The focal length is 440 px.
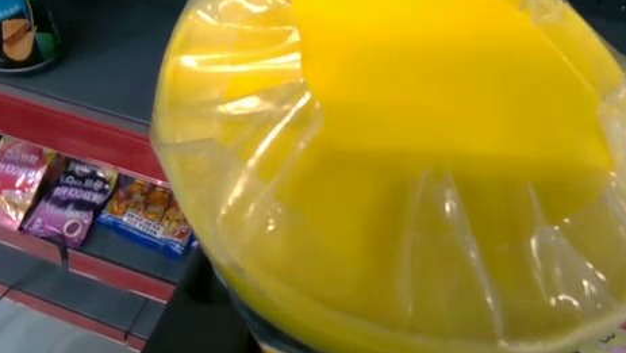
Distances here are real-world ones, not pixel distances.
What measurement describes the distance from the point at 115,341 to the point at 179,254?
0.55 m

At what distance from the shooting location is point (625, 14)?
0.46 m

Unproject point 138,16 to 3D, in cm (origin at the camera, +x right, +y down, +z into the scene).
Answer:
(-16.5, -15.1, 42.0)

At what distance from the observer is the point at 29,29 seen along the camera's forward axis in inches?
13.53

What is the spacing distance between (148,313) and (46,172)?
17.57 inches

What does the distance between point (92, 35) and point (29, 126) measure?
0.329ft

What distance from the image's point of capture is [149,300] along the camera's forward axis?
3.507 feet

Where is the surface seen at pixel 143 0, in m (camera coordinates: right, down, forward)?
(-0.166, -0.172, 0.435)

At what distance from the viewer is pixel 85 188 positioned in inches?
30.42

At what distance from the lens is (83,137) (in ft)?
1.16

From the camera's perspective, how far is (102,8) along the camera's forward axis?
42.6 cm

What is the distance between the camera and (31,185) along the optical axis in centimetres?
76.6

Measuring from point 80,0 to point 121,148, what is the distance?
188mm

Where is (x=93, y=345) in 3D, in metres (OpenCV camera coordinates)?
(-0.549, 0.425, 1.087)

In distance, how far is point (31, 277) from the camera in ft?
3.57

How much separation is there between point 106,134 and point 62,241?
18.74 inches

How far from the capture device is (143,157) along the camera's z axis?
0.35m

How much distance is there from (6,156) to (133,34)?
1.823 ft
